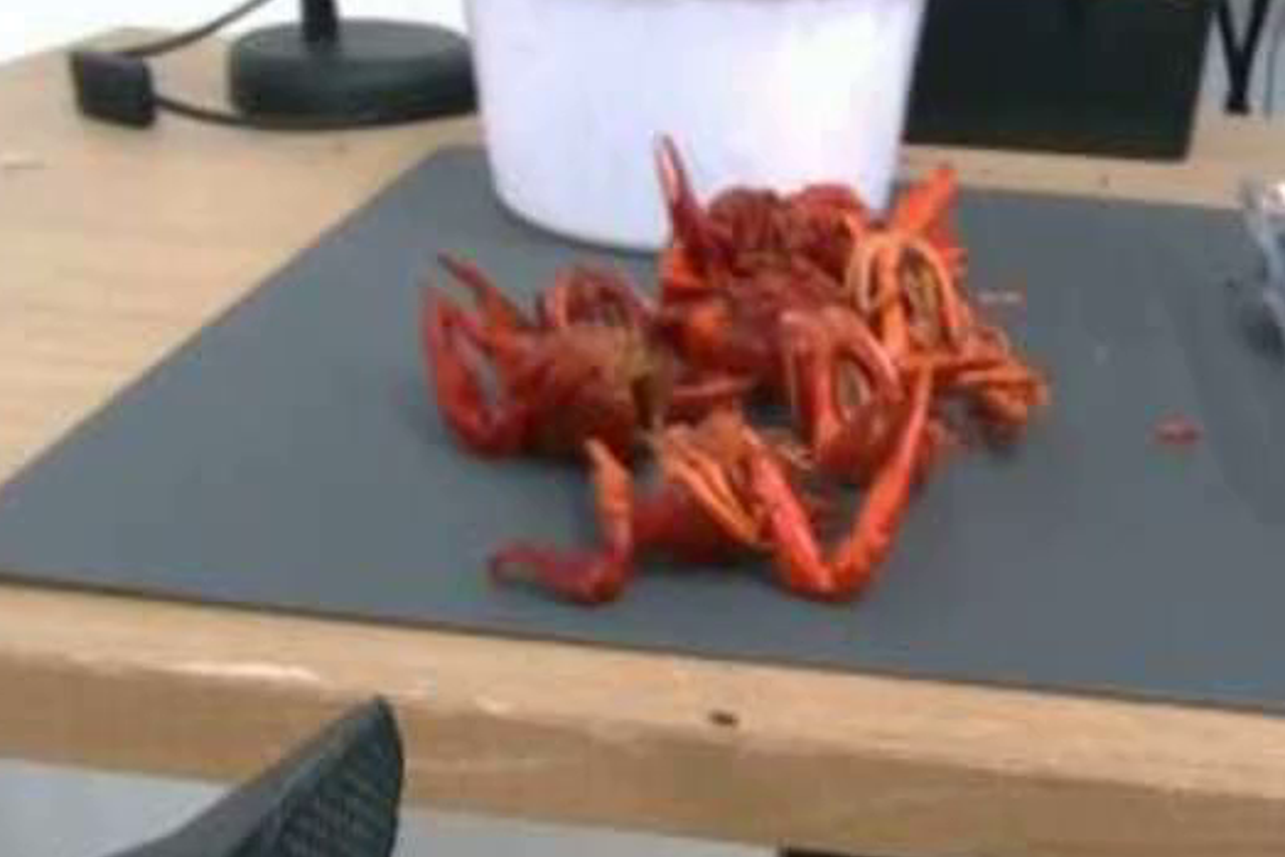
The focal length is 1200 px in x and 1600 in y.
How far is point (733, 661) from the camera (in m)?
0.279
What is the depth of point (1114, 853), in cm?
25.8
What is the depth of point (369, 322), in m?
0.437
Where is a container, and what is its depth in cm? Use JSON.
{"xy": [755, 45], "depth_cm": 46.9}
